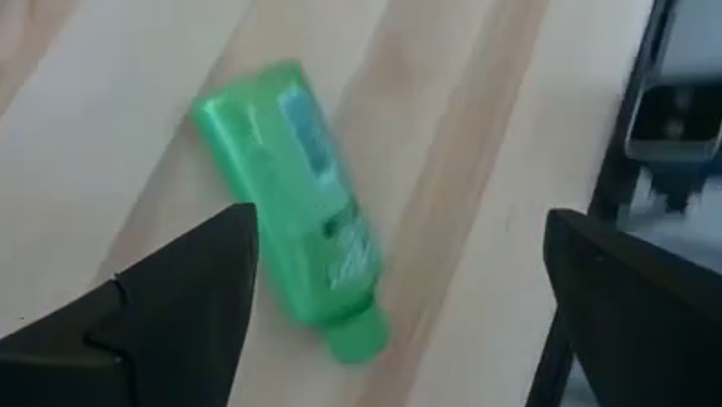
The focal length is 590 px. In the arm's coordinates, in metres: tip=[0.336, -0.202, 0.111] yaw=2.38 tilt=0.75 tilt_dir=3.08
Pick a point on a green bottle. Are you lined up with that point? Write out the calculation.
Green bottle: at (257, 119)
Going straight down, the gripper lands at: (203, 214)
Gap right in the picture ≈ 0.006 m
Gap up in the picture ≈ 0.028 m
Picture right, in the arm's axes = (cos(yaw), sin(yaw)) = (cos(2.38), sin(2.38)) = (-0.724, 0.690)
Picture up, in the arm's axes = (-sin(yaw), cos(yaw)) = (-0.690, -0.724)
Move = gap right × picture right + gap up × picture up = 0.006 × (-0.724, 0.690) + 0.028 × (-0.690, -0.724) = (-0.024, -0.016) m
New position = tip + move = (0.336, -0.202) + (-0.024, -0.016) = (0.312, -0.218) m
Distance to move = √((-0.024)² + (-0.016)²) = 0.029 m
Lined up (within 0.02 m)? 0.029 ≥ 0.02, so no
